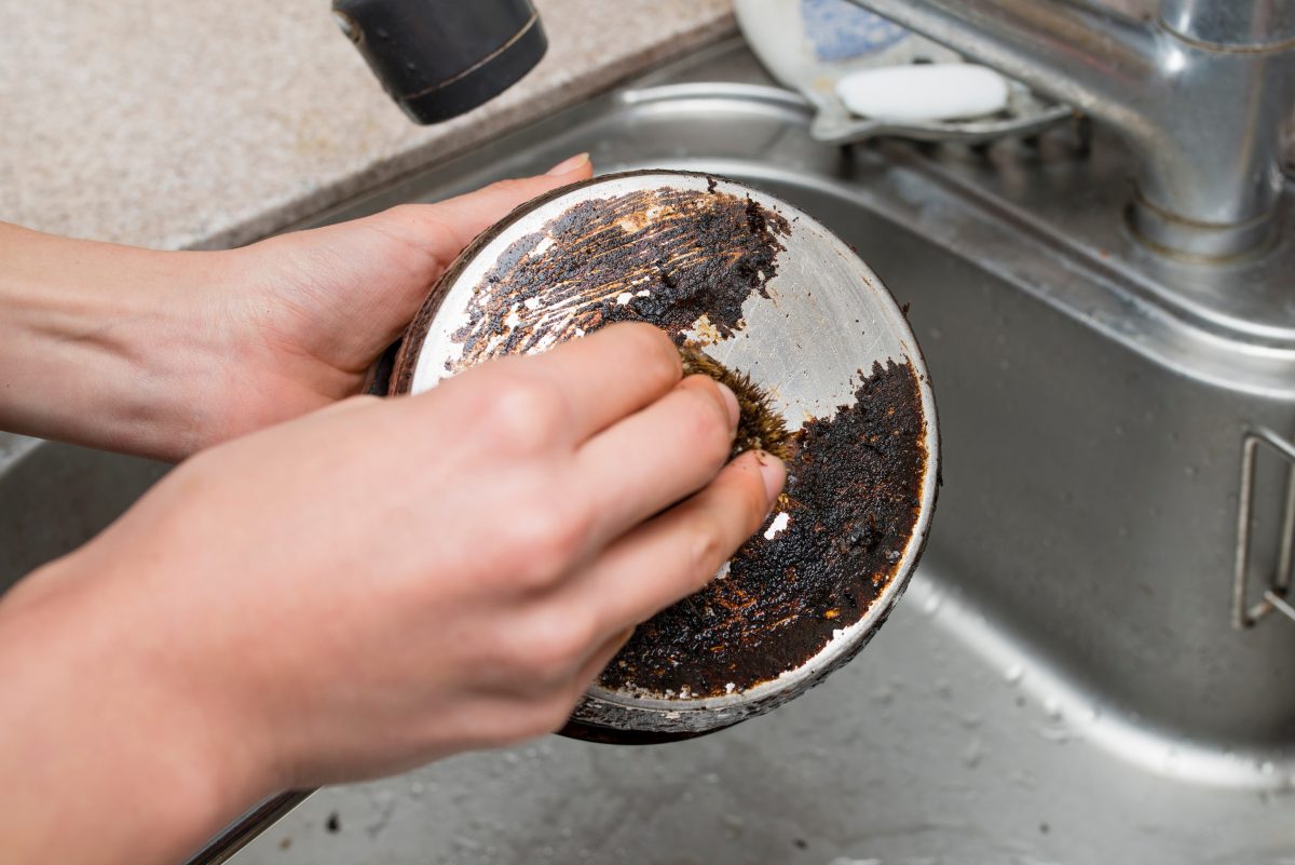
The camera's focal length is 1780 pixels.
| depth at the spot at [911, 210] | 0.74 meters |
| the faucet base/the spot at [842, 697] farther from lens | The spot at [842, 697] |
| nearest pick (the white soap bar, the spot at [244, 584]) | The spot at [244, 584] |
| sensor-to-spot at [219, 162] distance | 0.79 meters |
